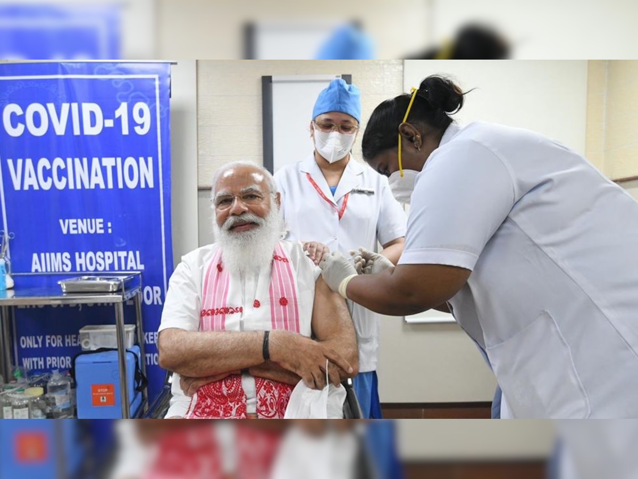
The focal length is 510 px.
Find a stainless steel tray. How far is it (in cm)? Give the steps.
Position in the image: (93, 283)
Endpoints: (60, 285), (133, 277)
Size in pixels = sqrt((133 - 60)**2 + (285 - 277)**2) = 73 px
Actual size ~ 22.9 cm
Distance from the camera = focal length * actual size / size in pixels = 510 * 22.9 / 73 = 160.0 cm
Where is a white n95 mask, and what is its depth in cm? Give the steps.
Position in the image: (316, 402)
Endpoints: (286, 406), (345, 398)
Size in pixels = sqrt((345 - 286)**2 + (406 - 398)**2) = 60 px
Actual size ~ 14.4 cm
Distance from the camera = focal length * actual size / size in pixels = 510 * 14.4 / 60 = 122.4 cm
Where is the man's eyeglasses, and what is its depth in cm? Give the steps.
Position in the image: (243, 197)
Endpoints: (211, 202), (265, 197)
Size in pixels = sqrt((265 - 211)**2 + (202 - 197)**2) = 54 px
Actual size ~ 15.0 cm
Distance from the camera = focal length * actual size / size in pixels = 510 * 15.0 / 54 = 141.7 cm
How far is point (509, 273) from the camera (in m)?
0.865
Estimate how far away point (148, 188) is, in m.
1.682
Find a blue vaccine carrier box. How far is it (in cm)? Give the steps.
Position in the image: (105, 384)
Endpoints: (89, 418), (132, 346)
Size in pixels = sqrt((132 - 89)**2 + (418 - 346)**2) = 84 px
Actual size ~ 27.7 cm
Distance from the camera = focal length * actual size / size in pixels = 510 * 27.7 / 84 = 168.2 cm
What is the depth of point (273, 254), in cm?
141.0
